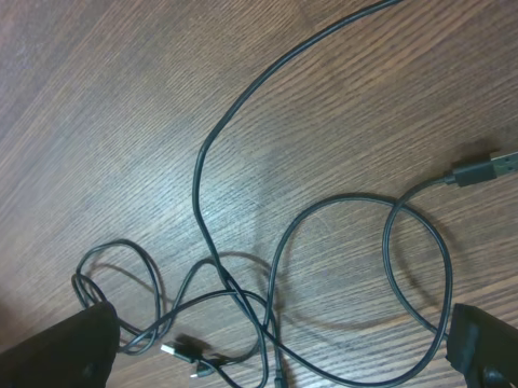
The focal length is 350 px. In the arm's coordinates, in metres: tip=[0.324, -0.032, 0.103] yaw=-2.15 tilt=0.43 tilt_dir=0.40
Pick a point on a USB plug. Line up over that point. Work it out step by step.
USB plug: pixel (487, 169)
Going straight down, the gripper lands at: (361, 218)
Error right in the picture ≈ 0.059 m
Error up in the picture ≈ 0.032 m
Picture right, in the arm's axes = (cos(yaw), sin(yaw)) = (cos(-2.15), sin(-2.15)) = (-0.547, -0.837)
Picture up, in the arm's axes = (-sin(yaw), cos(yaw)) = (0.837, -0.547)
Move = error right * picture right + error up * picture up = 0.059 * (-0.547, -0.837) + 0.032 * (0.837, -0.547) = (-0.005, -0.067) m
New position = tip + move = (0.324, -0.032) + (-0.005, -0.067) = (0.319, -0.099) m
Length of the move = sqrt((-0.005)^2 + (-0.067)^2) = 0.067 m
Already lined up (within 0.02 m)? 0.067 >= 0.02, so no
